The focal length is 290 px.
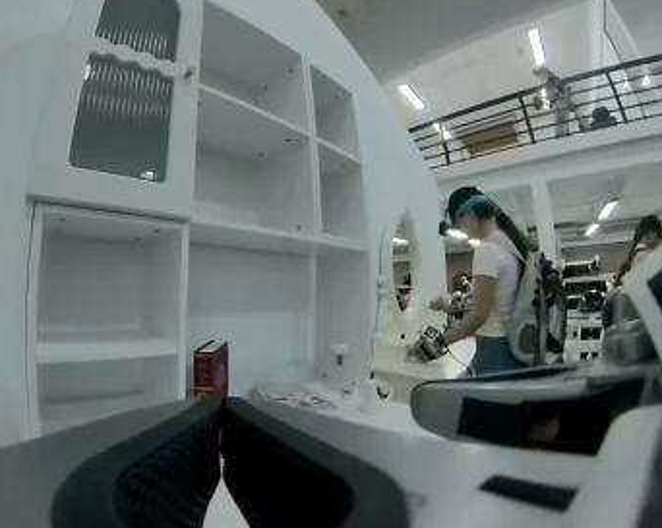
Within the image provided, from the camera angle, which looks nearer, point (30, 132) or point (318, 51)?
point (30, 132)

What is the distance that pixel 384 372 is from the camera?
146.8cm

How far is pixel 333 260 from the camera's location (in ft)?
3.875

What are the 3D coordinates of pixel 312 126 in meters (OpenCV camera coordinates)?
(-0.039, -0.434, 0.894)

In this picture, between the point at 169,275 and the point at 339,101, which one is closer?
the point at 169,275

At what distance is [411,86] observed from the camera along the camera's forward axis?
565.1cm

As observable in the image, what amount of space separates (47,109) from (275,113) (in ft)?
2.540

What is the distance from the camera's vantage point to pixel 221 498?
16.28 inches

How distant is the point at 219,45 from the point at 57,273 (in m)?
0.844

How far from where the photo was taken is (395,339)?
66.76 inches

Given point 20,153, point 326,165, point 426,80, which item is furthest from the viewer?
point 426,80

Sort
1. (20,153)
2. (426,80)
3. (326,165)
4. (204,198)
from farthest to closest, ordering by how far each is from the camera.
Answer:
(426,80) → (326,165) → (204,198) → (20,153)

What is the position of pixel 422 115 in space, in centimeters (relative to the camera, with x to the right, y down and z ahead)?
(196.0, -287.6, 570.8)

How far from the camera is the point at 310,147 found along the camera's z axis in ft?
2.851

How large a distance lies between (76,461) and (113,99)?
587 mm

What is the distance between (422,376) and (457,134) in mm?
5004

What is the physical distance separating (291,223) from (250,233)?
0.228 m

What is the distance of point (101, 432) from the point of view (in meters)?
0.060

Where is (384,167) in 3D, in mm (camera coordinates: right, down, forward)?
(359, -610, 1912)

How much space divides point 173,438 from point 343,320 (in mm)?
1087

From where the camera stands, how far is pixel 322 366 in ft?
3.843

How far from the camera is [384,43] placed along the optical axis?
15.775 feet

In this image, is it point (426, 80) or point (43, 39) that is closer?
point (43, 39)
